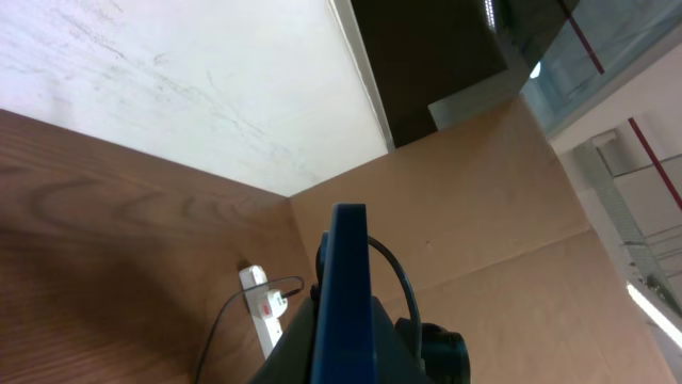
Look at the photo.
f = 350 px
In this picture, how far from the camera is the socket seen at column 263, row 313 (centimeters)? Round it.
64 centimeters from the camera.
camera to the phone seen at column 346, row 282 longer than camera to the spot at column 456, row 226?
nope
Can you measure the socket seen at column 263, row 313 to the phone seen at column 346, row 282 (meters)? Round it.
That's roughly 0.61 meters.
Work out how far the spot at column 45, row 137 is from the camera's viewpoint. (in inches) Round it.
I'd say 16 inches.
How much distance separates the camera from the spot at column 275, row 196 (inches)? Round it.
The depth is 41 inches.
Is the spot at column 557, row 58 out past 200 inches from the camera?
nope
